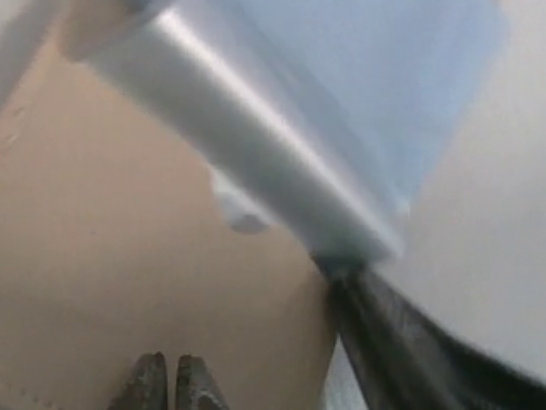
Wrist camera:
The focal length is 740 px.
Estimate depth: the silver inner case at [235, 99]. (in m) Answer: 0.146 m.
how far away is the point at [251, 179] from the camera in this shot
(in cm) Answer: 16.1 cm.
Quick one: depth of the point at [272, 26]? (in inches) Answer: 6.4 in.
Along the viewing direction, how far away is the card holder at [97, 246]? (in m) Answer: 0.139 m.
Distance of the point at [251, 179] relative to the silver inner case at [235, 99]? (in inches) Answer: 0.8 in.
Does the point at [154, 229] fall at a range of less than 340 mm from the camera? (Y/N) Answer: Y.
